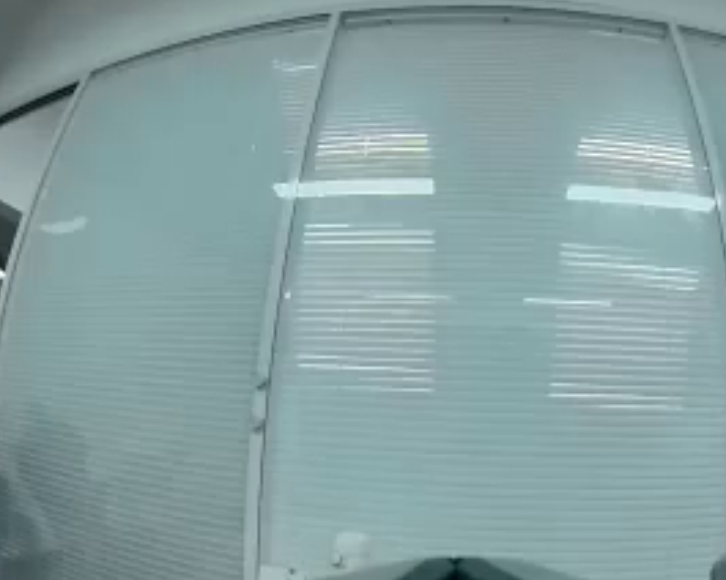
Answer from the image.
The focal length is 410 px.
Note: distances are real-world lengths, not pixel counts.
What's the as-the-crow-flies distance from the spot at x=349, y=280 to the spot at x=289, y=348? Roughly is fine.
It comes to 0.19 metres.

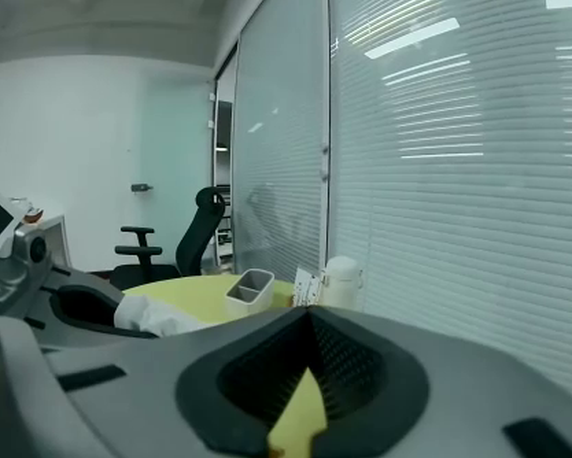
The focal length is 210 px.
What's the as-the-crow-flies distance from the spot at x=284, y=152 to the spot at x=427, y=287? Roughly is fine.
It comes to 0.70 metres.

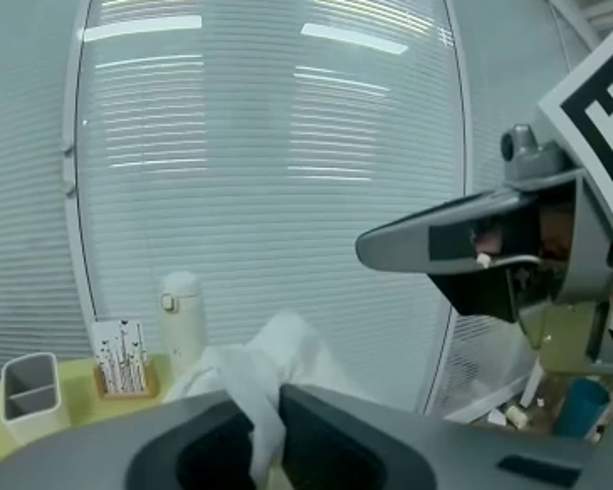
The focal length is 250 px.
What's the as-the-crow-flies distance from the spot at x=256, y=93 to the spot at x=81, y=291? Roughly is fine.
It comes to 0.60 metres.

